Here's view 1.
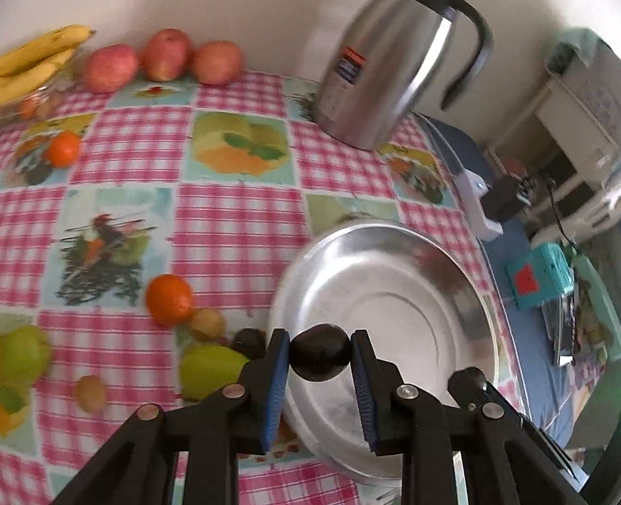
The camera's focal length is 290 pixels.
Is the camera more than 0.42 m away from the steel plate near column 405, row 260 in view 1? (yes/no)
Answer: no
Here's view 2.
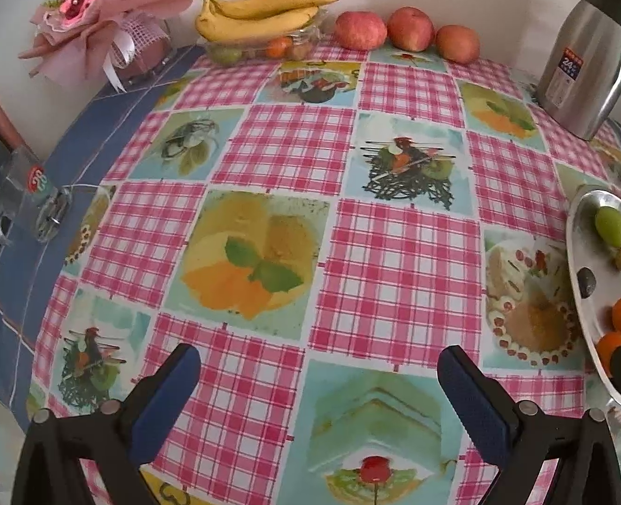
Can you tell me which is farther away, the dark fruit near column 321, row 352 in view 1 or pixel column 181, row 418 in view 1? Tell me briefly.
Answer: The dark fruit near column 321, row 352 in view 1.
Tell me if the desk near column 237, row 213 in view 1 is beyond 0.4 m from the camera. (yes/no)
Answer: no
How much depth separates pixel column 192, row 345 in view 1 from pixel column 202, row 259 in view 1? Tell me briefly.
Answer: Pixel column 202, row 259 in view 1 sits 0.033 m further back.
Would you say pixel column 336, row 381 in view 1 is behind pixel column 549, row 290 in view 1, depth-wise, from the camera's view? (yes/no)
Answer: no
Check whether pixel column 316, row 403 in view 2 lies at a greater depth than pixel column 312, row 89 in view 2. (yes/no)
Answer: no
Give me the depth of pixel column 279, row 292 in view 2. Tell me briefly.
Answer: Estimated at 0.199 m.
